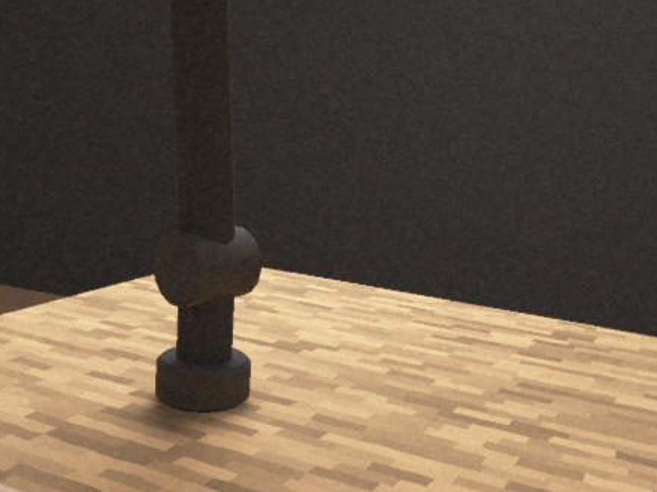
What's the distance to the spot at pixel (221, 279) from the camera position? Tell me briefly. Estimated at 655 mm.
What's the extra depth of the spot at pixel (417, 301) beyond the spot at pixel (223, 221)? Answer in a sentence. It's 405 mm deeper.
Tell me the distance from the camera to the spot at pixel (172, 391). Tell me briefly. 665 mm or so.
Is the spot at pixel (229, 337) nearer than 400 mm to the camera or not? Write 1 for yes and 0 for no. 0
